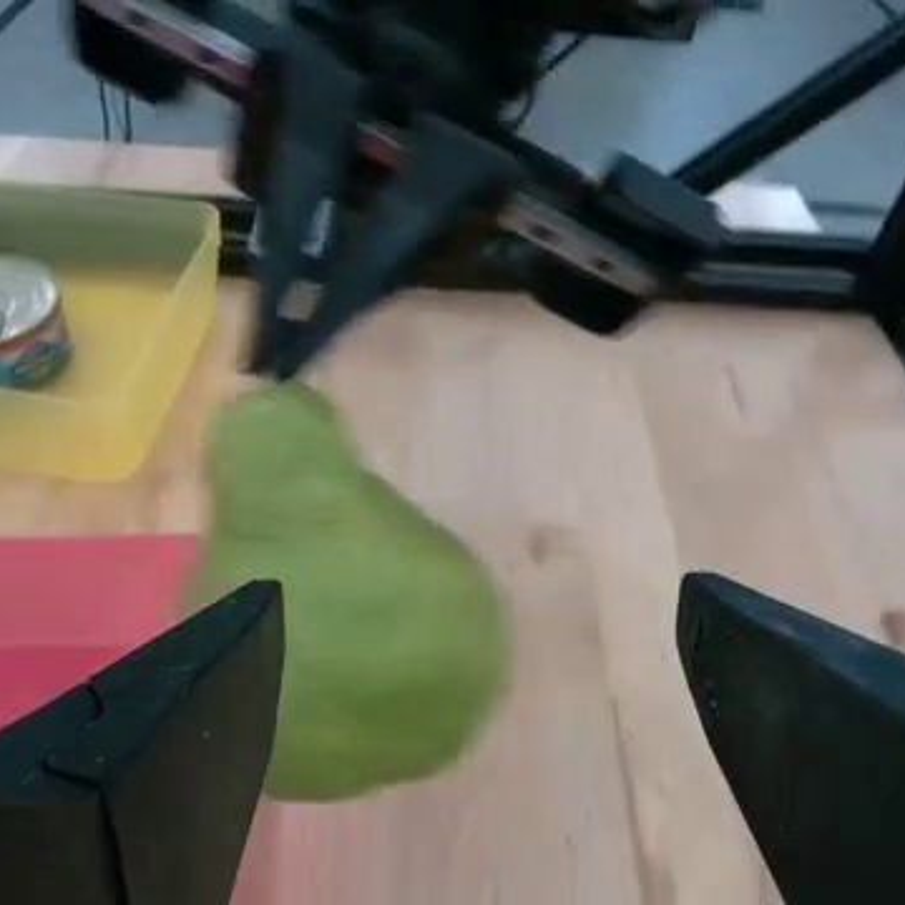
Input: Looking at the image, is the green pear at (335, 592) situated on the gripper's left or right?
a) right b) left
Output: b)
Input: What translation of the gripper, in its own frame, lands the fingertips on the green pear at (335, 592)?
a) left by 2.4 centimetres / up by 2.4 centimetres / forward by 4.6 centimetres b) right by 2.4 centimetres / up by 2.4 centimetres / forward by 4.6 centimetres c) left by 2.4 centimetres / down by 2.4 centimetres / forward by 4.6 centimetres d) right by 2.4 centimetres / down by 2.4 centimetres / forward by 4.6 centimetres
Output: c)
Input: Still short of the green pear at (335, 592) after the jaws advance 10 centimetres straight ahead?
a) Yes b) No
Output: b)
